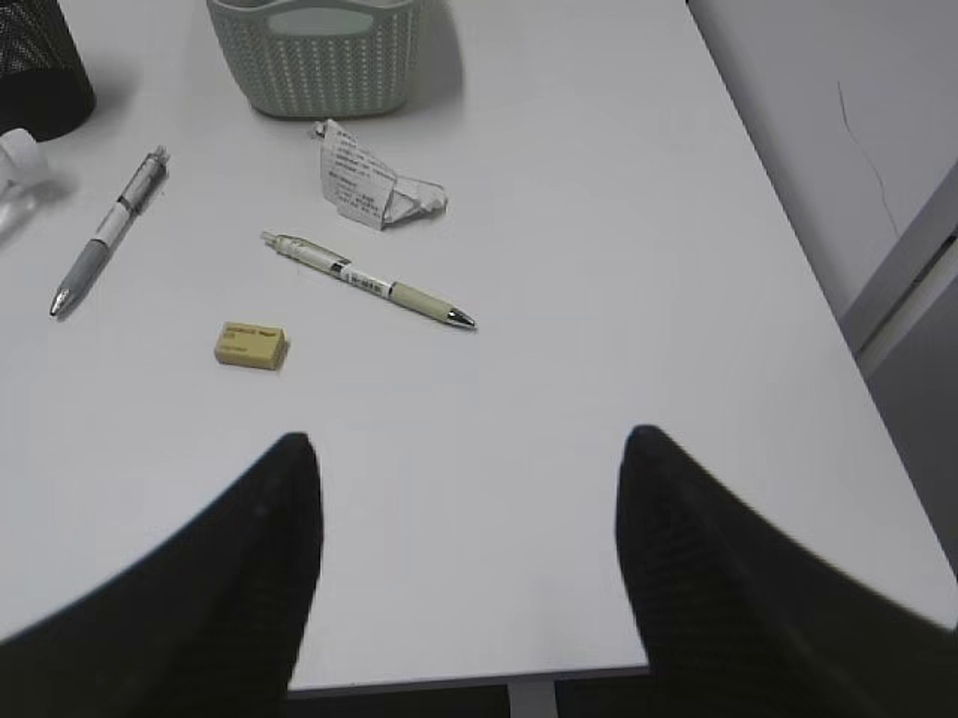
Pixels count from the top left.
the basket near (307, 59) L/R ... Left
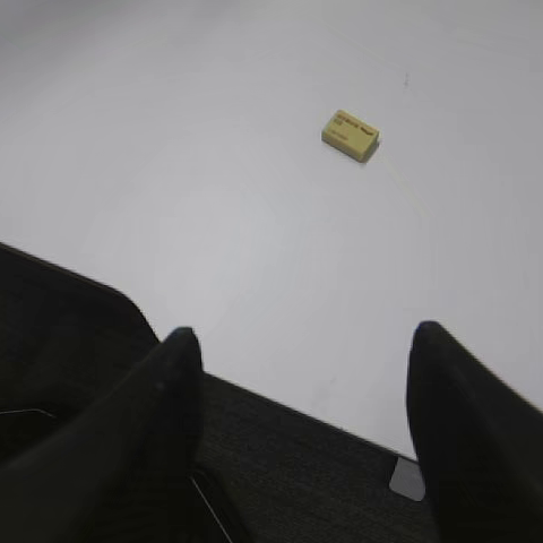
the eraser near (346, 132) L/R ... Right
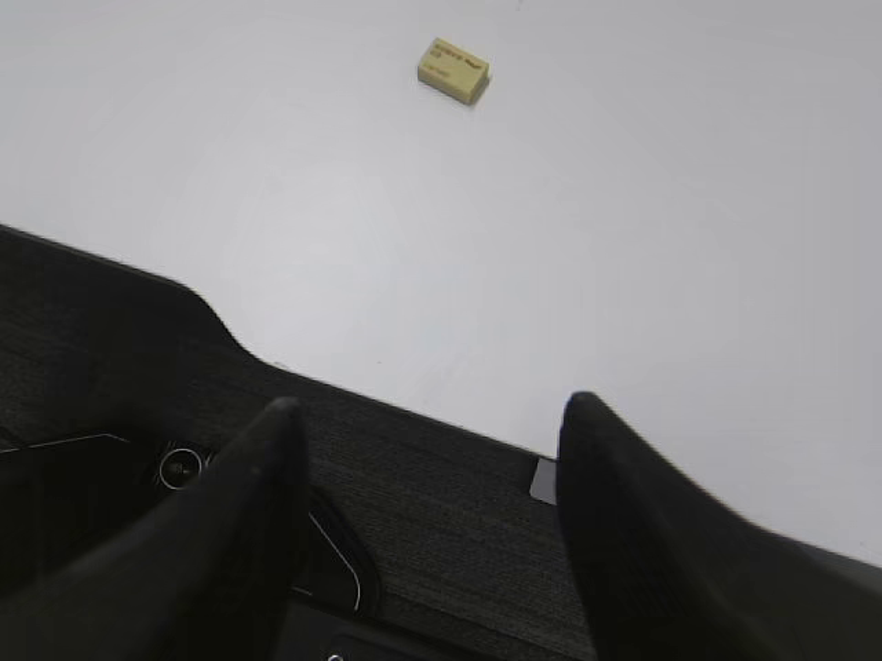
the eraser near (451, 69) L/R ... Right
